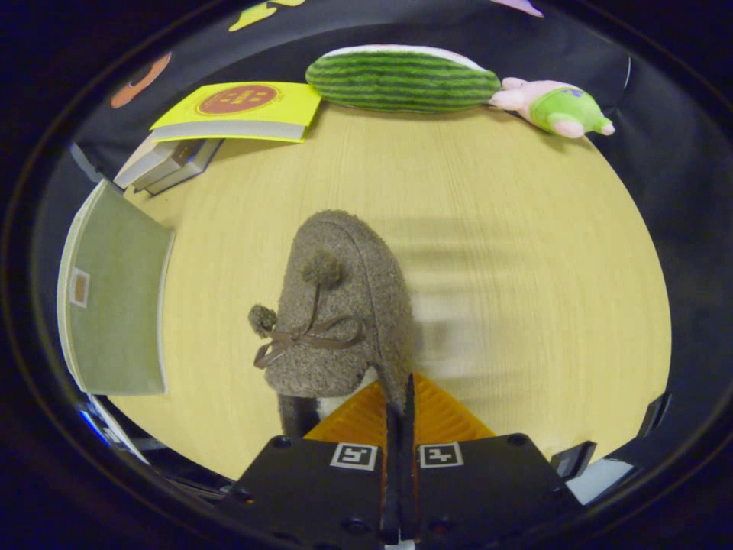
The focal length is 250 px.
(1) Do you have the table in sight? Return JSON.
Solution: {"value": true}
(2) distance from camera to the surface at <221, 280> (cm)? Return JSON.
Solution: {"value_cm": 25.0}
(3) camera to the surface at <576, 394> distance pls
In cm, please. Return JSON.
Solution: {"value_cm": 15.3}
